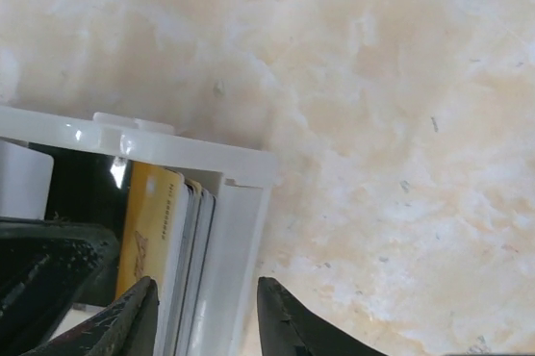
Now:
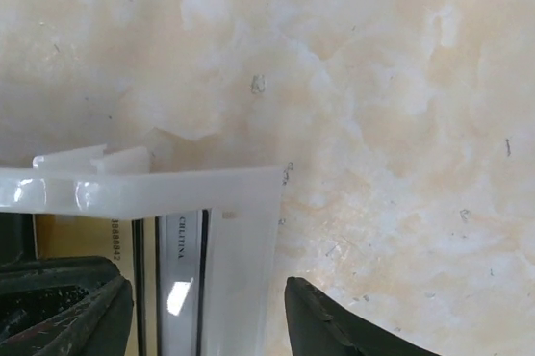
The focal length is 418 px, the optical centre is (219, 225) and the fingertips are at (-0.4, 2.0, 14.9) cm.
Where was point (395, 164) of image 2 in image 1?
[339, 145]
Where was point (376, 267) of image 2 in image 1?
[333, 236]
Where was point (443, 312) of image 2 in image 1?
[398, 274]
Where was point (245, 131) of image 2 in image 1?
[213, 126]
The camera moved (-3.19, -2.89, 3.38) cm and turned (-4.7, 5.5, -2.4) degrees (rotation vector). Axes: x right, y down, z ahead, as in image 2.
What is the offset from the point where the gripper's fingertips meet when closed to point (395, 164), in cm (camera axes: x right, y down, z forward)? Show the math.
Match in image 1: (339, 145)
Lens distortion: small
Without the rotation = (339, 145) rotated by (4.7, -5.5, 2.4) degrees = (302, 115)
Parallax in x = 302 − 395 = -93 px
Pixels from centre = 302 − 219 = 83 px
Depth = (focal length × move right − pixels from centre × move ahead) ÷ parallax = (418 × (-3.19) − 83 × 3.38) ÷ (-93) = (-1333.42 − 280.54) ÷ (-93) = -1613.96 ÷ (-93) = 17.4 cm
Right of the camera = (x − centre x) × depth ÷ focal length = (395 − 219) × 17.4 ÷ 418 = 7.3 cm
Down from the camera = (y − centre y) × depth ÷ focal length = (164 − 225) × 17.4 ÷ 418 = -2.5 cm
From the fingertips = (right, down, depth) − fingertips = (7.3, -2.5, 17.4) − (-0.4, 2.0, 14.9) = (7.7, -4.5, 2.5) cm
If I closed now, would that point be between the fingertips? no
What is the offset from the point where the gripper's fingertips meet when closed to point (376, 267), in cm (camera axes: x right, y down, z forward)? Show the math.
Match in image 1: (333, 236)
Lens distortion: small
Without the rotation = (333, 236) rotated by (4.7, -5.5, 2.4) degrees = (291, 206)
Parallax in x = 291 − 376 = -85 px
Pixels from centre = 291 − 219 = 72 px
Depth = (focal length × move right − pixels from centre × move ahead) ÷ parallax = (418 × (-3.19) − 72 × 3.38) ÷ (-85) = (-1333.42 − 243.36) ÷ (-85) = -1576.78 ÷ (-85) = 18.6 cm
Right of the camera = (x − centre x) × depth ÷ focal length = (376 − 219) × 18.6 ÷ 418 = 7.0 cm
Down from the camera = (y − centre y) × depth ÷ focal length = (267 − 225) × 18.6 ÷ 418 = 1.9 cm
From the fingertips = (right, down, depth) − fingertips = (7.0, 1.9, 18.6) − (-0.4, 2.0, 14.9) = (7.4, -0.1, 3.7) cm
If I closed now, would that point be between the fingertips? no
